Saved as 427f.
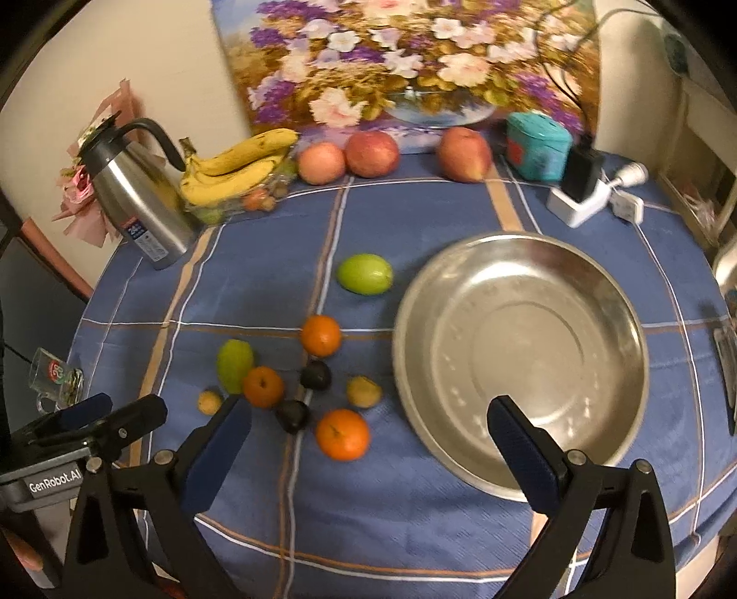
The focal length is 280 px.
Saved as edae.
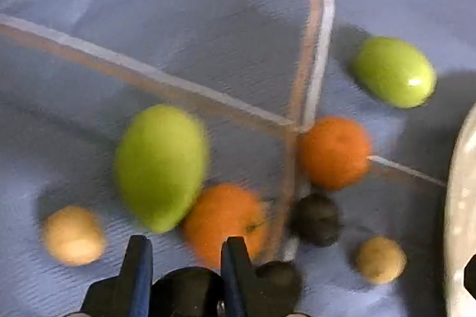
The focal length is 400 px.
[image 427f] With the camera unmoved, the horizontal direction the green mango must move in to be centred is right.
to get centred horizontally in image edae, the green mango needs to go right.
